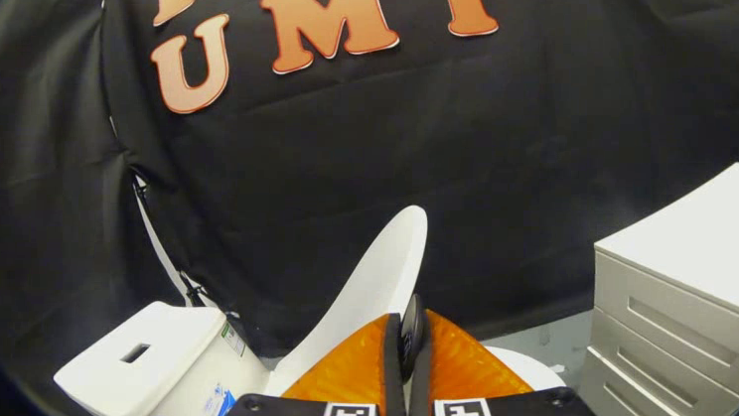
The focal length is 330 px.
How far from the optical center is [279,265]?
1.12m

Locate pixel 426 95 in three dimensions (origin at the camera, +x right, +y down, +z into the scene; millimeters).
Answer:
(162, -375, 887)

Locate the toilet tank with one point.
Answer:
(142, 359)

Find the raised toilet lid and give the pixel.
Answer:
(369, 290)

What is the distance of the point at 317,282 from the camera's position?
1127 mm

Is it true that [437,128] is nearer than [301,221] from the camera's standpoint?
Yes

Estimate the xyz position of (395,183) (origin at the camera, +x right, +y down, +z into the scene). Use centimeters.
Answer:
(7.8, -8.5, 97.2)

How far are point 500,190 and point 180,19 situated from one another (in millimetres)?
1322

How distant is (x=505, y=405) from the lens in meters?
0.07

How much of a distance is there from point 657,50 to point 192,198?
177.4cm

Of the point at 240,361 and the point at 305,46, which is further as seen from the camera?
the point at 305,46

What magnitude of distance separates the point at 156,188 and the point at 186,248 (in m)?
0.29

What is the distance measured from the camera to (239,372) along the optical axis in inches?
19.19

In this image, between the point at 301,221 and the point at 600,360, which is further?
the point at 301,221

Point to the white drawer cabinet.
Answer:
(714, 290)

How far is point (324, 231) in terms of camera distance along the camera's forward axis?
1048 mm

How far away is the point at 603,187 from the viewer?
0.93 m

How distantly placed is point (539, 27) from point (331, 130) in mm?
783

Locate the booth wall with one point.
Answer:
(456, 141)

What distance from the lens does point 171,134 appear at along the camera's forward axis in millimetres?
986

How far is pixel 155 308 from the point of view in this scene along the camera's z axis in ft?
1.70
